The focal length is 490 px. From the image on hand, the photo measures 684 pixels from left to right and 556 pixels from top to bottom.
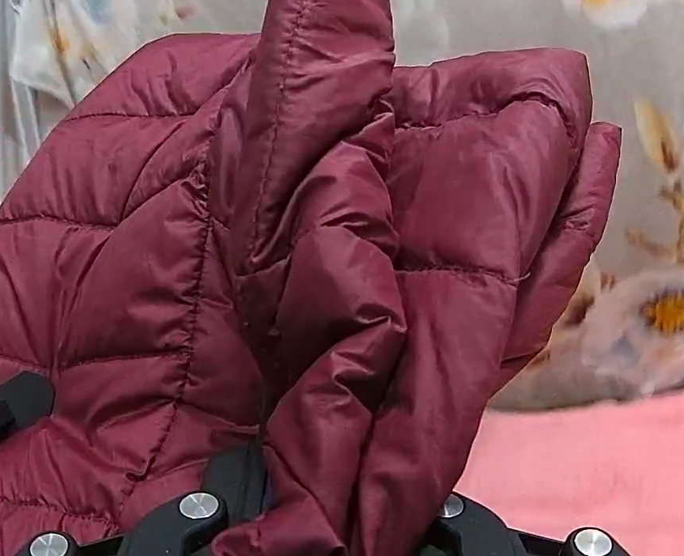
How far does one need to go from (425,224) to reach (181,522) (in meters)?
0.079

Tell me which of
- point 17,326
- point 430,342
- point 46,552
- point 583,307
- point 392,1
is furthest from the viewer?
point 583,307

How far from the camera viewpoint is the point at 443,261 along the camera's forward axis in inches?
3.96

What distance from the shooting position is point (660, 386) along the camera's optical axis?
1.797ft

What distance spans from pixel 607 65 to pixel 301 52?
446 millimetres

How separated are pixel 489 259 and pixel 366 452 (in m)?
0.045

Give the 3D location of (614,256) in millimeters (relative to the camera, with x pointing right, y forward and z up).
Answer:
(309, 496, 25)

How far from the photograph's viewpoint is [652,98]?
1.336 feet

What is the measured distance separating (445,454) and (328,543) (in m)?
0.026

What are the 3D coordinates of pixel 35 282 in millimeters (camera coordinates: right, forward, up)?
(-121, 168, -1)

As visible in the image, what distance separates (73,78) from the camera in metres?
0.686

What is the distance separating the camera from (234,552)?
0.069 metres

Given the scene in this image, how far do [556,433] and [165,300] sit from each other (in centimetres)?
57.1

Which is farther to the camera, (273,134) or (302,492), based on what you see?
(273,134)

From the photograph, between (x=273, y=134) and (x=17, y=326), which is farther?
(x=17, y=326)

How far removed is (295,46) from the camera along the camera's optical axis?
4.11 inches

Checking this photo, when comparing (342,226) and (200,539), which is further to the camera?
(342,226)

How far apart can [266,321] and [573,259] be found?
7.9 centimetres

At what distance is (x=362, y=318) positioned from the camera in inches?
3.48

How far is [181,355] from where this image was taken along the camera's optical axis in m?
0.144

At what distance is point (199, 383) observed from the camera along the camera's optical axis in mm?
142

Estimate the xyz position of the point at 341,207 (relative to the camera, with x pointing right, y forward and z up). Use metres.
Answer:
(0.000, 0.099, 0.014)

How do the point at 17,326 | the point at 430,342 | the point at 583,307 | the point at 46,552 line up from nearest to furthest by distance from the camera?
the point at 46,552, the point at 430,342, the point at 17,326, the point at 583,307
